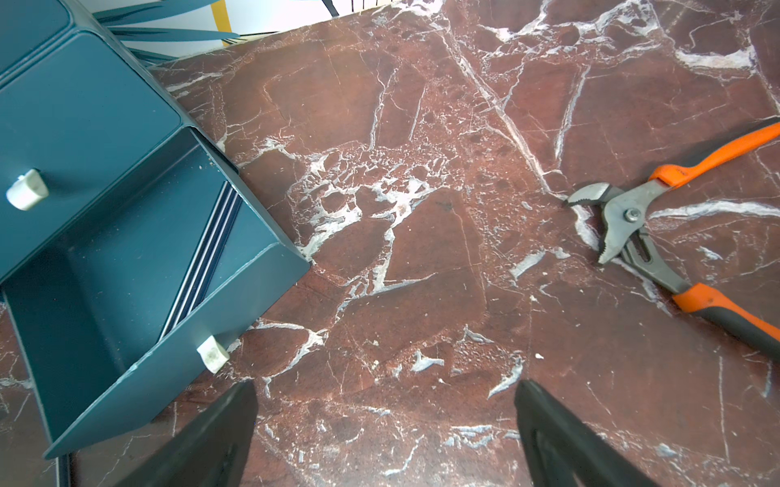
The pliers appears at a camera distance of 22.0 cm.
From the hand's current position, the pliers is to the right.
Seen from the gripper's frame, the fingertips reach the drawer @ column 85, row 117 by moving 19.6 cm to the left, 7.5 cm up and 12.8 cm forward.
